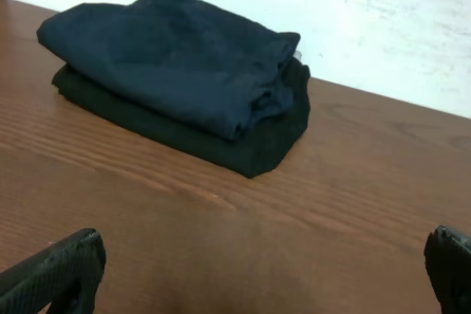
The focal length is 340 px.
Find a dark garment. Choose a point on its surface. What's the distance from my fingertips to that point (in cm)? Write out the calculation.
Where the fingertips would meet: pixel (263, 245), depth ≈ 9.5 cm
Dark garment: pixel (183, 56), depth ≈ 43.3 cm
Forward = object depth − fingertip depth = 43.3 − 9.5 = 33.8 cm
Right of the fingertips ≈ -10.4 cm
Down from the fingertips ≈ -11.9 cm
Straight-line distance = √(forward² + right² + down²) = √(33.8² + (-10.4)² + (-11.9)²) = 37.3 cm
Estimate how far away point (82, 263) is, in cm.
8.5
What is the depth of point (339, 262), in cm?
29.8
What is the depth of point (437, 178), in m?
0.439
